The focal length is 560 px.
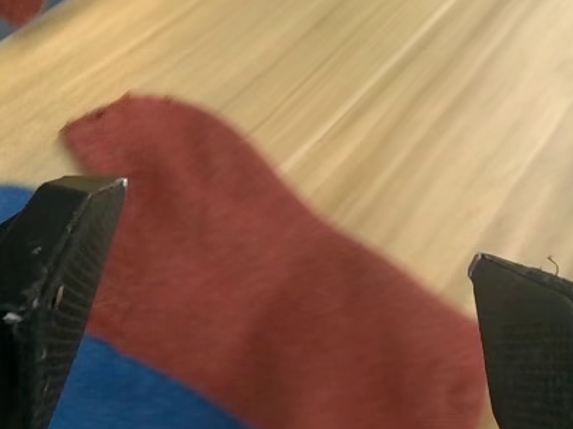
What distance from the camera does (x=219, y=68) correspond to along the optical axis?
10.12 inches

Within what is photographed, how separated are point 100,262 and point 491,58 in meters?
0.27

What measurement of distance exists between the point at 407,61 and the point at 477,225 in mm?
88

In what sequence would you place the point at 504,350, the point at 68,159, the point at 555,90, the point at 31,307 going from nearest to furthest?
the point at 31,307
the point at 504,350
the point at 68,159
the point at 555,90

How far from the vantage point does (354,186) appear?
0.819 ft

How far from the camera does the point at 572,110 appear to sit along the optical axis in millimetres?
301

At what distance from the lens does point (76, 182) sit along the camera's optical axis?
88 mm

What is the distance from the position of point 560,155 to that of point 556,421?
24.0 centimetres

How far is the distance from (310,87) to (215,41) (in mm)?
49

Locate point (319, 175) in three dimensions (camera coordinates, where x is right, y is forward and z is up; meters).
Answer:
(0.014, 0.248, 0.017)

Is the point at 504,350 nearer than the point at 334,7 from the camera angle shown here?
Yes

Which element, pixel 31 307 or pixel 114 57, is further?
pixel 114 57

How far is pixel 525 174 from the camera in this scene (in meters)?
0.28

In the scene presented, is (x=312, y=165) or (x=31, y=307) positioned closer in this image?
(x=31, y=307)

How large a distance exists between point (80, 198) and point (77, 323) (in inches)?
0.70

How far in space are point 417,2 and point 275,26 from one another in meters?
0.08

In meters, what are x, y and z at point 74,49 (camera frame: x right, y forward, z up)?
(-0.093, 0.244, 0.073)

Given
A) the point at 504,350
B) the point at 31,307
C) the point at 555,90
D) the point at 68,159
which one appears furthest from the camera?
the point at 555,90

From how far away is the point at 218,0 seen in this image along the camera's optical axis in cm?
26.9

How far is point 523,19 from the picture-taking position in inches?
12.36

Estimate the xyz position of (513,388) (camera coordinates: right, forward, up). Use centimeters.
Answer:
(3.6, 9.0, -2.7)

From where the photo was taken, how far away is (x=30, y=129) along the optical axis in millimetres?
222

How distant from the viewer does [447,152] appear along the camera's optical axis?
27.0cm
